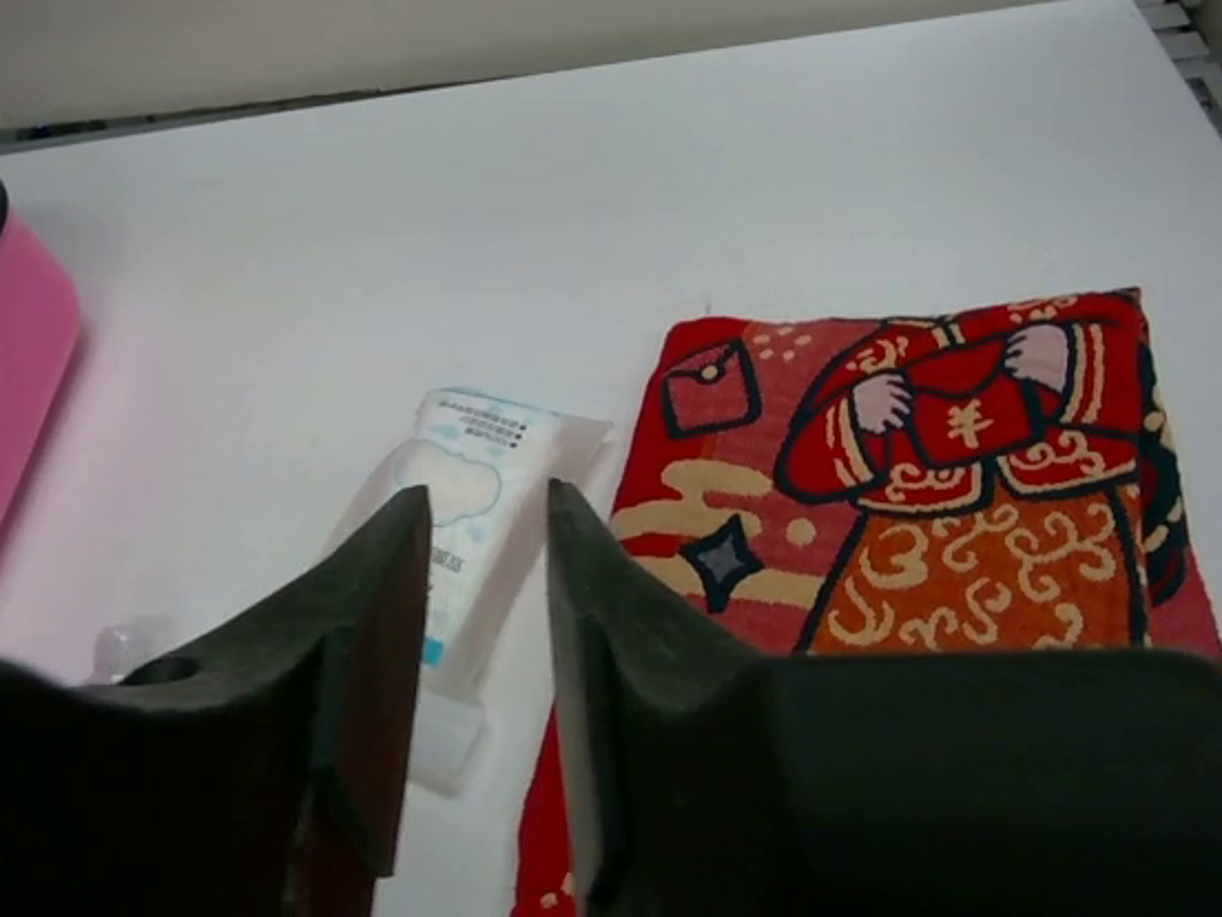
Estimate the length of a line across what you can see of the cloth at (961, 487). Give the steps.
Physical size ≈ 20.8 cm
Edges: (615, 511), (1178, 473)
Apparent size = √((1178 − 615)² + (511 − 473)²) = 564 px
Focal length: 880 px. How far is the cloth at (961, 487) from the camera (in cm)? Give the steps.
Distance from the camera = focal length × physical size / apparent size = 880 × 20.8 / 564 = 32.5 cm
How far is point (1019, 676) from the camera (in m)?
0.033
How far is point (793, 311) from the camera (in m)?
0.436
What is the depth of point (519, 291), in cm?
47.7
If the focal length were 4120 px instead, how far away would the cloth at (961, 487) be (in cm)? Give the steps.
Distance from the camera = focal length × physical size / apparent size = 4120 × 20.8 / 564 = 151.9 cm
